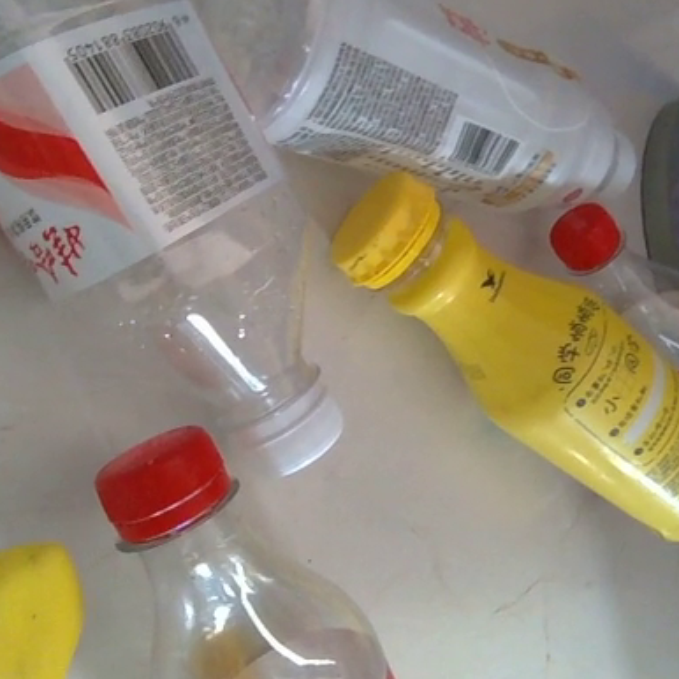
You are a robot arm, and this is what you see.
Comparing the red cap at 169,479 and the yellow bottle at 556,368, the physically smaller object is the red cap.
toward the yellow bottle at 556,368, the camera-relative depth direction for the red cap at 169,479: farther
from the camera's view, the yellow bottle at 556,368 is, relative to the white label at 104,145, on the right.
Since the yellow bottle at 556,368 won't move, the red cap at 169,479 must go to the right in the image to meet it.
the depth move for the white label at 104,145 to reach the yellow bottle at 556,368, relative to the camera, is farther
